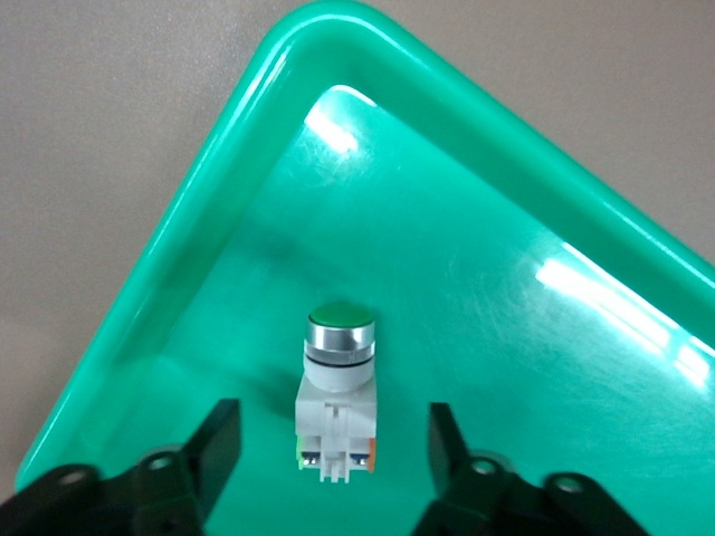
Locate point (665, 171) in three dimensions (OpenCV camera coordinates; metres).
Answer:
(0.124, -0.041, 0.175)

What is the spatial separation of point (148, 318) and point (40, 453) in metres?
0.074

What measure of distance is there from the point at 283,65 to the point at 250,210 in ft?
0.190

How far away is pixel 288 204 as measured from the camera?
0.577 feet

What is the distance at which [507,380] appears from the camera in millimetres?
195

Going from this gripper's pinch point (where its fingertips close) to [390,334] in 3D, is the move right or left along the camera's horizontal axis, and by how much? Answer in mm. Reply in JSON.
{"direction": "right", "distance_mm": 23}

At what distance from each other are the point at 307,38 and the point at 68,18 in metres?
0.094

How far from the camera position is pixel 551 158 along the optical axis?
0.489 ft

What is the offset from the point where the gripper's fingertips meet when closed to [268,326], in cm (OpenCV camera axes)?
(-3.0, -3.9, 2.4)

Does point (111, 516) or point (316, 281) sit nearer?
point (111, 516)

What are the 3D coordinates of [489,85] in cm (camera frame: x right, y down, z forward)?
(5.0, -7.3, 16.7)

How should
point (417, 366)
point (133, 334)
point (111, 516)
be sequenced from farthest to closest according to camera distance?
point (417, 366)
point (133, 334)
point (111, 516)

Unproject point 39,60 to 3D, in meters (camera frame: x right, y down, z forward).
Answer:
(-0.122, -0.080, 0.163)

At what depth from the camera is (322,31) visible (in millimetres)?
141

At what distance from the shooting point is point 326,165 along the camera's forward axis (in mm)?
172

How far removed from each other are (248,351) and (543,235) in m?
0.136

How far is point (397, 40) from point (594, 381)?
0.545 ft

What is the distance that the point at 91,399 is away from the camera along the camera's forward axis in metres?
0.177

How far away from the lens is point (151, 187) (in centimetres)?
17.4

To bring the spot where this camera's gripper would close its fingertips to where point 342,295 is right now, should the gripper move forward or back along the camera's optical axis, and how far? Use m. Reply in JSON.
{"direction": "forward", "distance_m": 0.021}

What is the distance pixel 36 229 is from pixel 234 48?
110 mm

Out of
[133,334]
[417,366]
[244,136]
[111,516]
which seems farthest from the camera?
[417,366]

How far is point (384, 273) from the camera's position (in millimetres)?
184

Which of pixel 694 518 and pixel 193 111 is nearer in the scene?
pixel 193 111

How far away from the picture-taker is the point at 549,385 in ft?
0.643

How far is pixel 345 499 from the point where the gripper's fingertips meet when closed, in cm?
6.7

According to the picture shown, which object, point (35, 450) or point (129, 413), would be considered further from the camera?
point (129, 413)
